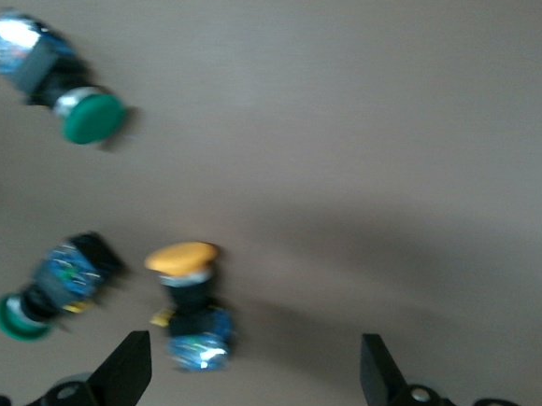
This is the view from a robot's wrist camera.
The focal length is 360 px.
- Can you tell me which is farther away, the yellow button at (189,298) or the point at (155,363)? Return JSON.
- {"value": "point at (155,363)"}
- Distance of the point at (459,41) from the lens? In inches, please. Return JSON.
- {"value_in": 8.1}
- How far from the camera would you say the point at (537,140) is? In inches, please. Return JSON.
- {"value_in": 8.1}
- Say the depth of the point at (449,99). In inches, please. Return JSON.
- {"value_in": 8.3}
